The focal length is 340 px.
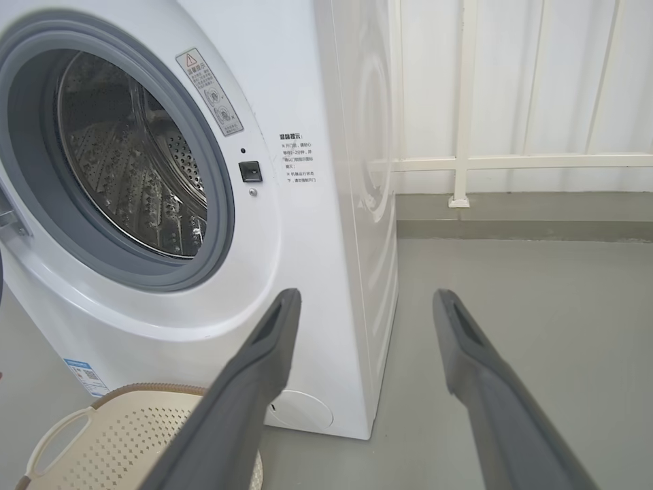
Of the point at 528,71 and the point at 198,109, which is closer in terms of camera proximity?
the point at 198,109

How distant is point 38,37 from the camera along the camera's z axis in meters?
0.333

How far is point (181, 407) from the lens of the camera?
53.9 centimetres

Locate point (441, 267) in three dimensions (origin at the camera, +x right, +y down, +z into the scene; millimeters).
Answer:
(325, 64, 926)

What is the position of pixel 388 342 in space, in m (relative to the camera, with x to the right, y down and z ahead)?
(0.132, 0.206, 0.700)

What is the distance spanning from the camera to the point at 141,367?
0.568 meters

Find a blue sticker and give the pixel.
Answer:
(84,373)

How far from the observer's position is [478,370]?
6.9 cm

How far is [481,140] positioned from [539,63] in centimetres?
24.9

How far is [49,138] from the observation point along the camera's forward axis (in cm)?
46.4

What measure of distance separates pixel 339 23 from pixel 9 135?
1.371 ft

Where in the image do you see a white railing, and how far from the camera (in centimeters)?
(465, 162), 100.3 centimeters

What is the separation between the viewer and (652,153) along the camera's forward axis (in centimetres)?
89.4

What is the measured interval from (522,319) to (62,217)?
0.859m

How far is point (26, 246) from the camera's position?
512 millimetres

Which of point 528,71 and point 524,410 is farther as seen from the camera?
point 528,71

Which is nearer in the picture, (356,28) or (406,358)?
(356,28)

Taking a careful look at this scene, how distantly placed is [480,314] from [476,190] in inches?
21.40

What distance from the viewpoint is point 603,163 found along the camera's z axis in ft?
3.027
